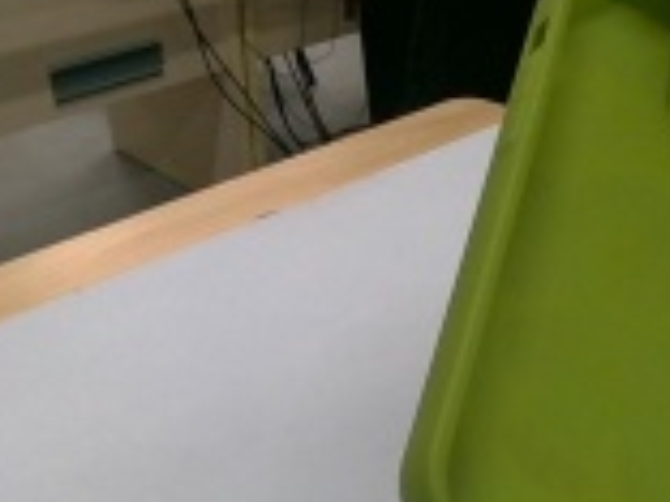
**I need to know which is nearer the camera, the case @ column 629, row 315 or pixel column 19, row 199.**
The case @ column 629, row 315 is closest.

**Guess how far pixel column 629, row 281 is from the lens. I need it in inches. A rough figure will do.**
It's 8 inches away.

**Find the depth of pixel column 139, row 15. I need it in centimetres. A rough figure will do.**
Somewhere near 162 centimetres.

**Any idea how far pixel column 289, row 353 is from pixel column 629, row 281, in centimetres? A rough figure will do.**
Roughly 24 centimetres in a straight line.

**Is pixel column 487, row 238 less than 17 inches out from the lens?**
Yes

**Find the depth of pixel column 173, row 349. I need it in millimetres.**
Maybe 423 millimetres.

